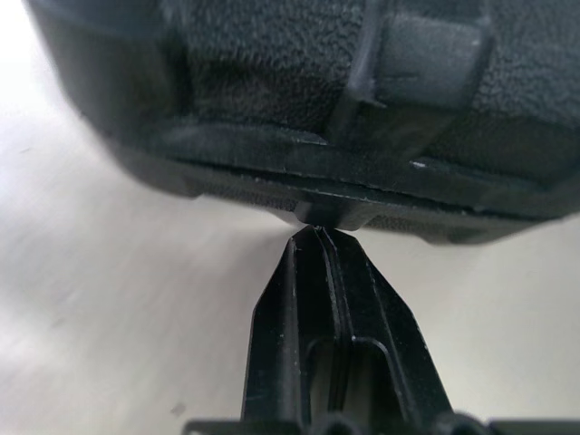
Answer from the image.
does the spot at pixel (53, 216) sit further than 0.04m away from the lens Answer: Yes
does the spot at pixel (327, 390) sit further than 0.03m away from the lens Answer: Yes
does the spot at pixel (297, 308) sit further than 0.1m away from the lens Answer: No
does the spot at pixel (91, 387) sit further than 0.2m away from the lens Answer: No
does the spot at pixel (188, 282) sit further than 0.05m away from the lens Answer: Yes
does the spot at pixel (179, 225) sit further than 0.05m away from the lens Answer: Yes
